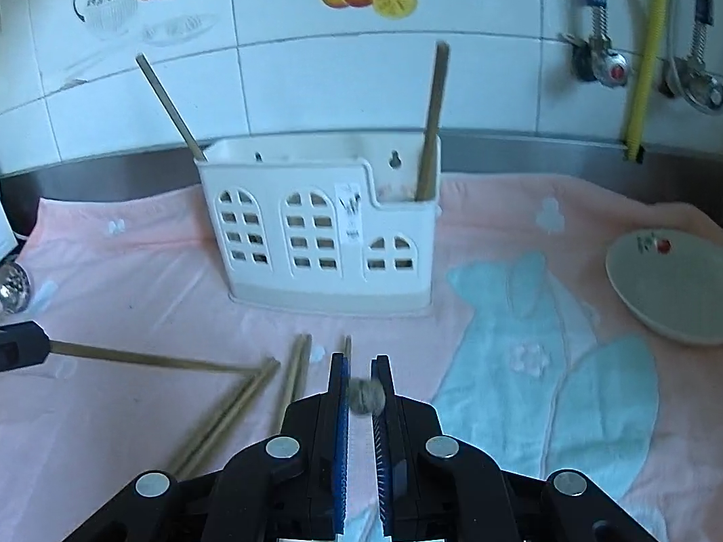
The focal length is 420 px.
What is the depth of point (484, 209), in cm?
43.8
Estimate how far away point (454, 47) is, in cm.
38.5
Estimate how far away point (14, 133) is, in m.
0.490
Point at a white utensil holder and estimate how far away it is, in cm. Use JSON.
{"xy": [319, 225], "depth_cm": 32.2}
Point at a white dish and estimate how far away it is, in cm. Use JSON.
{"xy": [680, 283], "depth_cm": 33.8}
